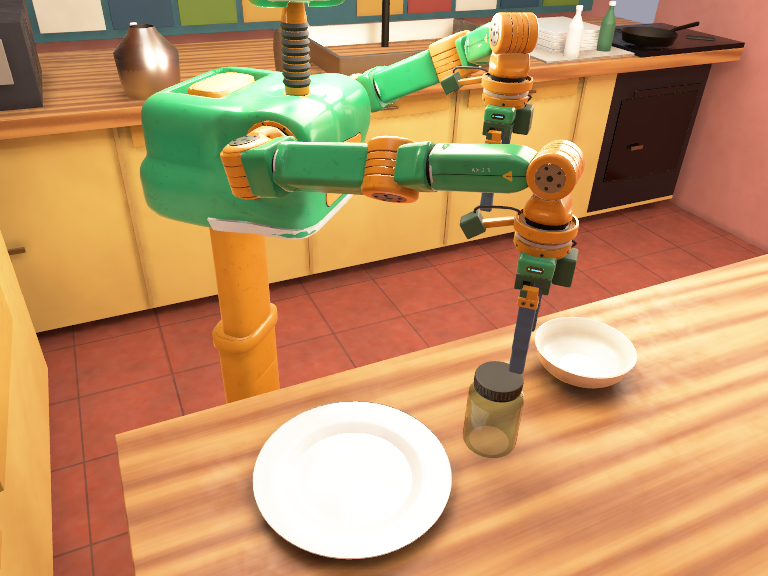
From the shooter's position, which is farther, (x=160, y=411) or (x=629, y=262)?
(x=629, y=262)

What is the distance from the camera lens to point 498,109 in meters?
0.86

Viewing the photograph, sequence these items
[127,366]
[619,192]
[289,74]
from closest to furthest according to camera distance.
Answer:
[289,74] < [127,366] < [619,192]

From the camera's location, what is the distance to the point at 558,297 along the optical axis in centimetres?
292.1

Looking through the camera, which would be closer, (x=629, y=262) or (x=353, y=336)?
(x=353, y=336)

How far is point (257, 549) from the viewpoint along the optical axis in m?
0.74

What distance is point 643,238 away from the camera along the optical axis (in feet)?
11.29

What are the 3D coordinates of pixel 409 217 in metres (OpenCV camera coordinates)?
(0.120, -0.333, 2.956)

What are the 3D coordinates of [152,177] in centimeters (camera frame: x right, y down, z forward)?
(-36.8, -17.6, 99.7)

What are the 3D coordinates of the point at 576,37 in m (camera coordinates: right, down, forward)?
(0.844, -1.098, 2.747)

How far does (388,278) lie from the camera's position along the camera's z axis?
3.02m

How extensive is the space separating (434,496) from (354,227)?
7.008 feet

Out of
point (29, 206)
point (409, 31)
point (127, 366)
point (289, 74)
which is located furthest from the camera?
point (409, 31)

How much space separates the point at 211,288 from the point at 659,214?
261.1 centimetres

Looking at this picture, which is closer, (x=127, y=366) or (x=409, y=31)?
(x=127, y=366)

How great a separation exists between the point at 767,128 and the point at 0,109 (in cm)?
340.4

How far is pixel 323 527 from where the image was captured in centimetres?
75.6

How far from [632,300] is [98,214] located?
193.1 cm

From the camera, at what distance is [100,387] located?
7.638 ft

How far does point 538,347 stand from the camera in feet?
3.29

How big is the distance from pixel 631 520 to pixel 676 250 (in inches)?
113.13

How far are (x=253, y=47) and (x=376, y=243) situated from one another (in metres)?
1.05

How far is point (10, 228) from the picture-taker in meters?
2.23
